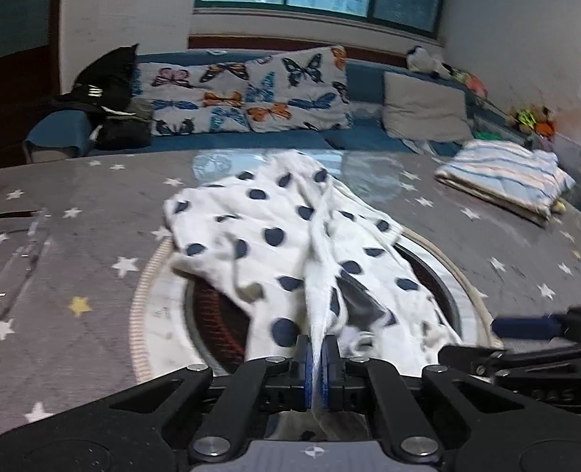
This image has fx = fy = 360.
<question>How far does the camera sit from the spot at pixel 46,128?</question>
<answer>Approx. 1.121 metres.</answer>
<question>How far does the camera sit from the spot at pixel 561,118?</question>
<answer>Approx. 1.656 metres.</answer>
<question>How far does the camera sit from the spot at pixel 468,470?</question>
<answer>Approx. 0.046 metres.</answer>
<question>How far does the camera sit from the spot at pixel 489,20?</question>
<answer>Approx. 2.081 metres.</answer>
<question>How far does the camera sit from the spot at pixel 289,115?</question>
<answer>Approx. 1.828 metres.</answer>
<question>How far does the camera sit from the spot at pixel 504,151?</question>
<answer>Approx. 0.572 metres.</answer>
